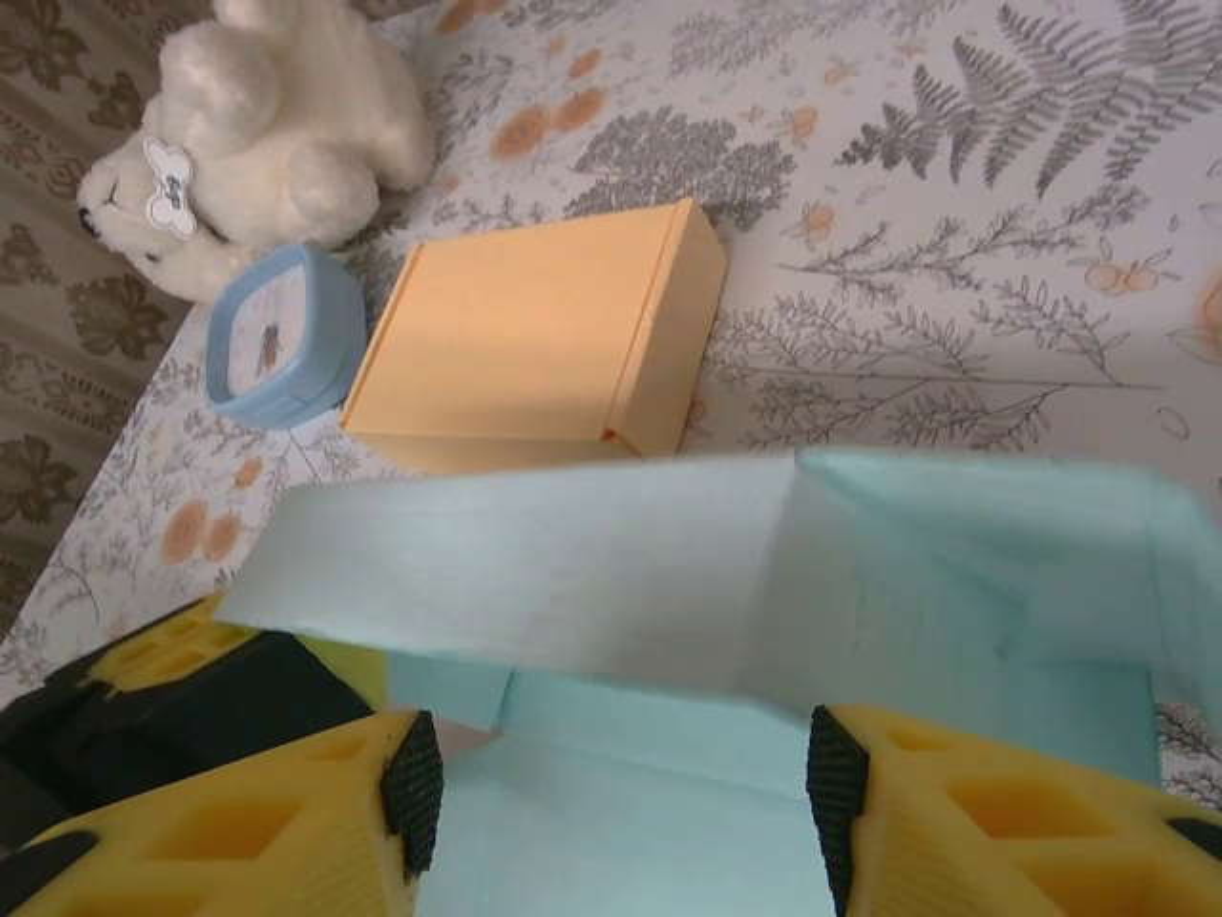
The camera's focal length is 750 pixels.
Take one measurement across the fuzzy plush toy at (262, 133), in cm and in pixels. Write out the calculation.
Actual size ≈ 20.8 cm
Opposite edges: (113, 249), (382, 41)
Size in pixels = √((382 - 113)² + (249 - 41)²) = 340 px
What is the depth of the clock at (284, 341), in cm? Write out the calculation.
Actual size ≈ 9.9 cm
Opposite edges: (257, 425), (315, 249)
Size in pixels = √((315 - 257)² + (425 - 249)²) = 185 px
Distance from the camera = focal length · actual size / size in pixels = 750 · 9.9 / 185 = 40.1 cm
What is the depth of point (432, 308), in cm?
33.2
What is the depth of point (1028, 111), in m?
0.273
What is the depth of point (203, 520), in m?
0.429
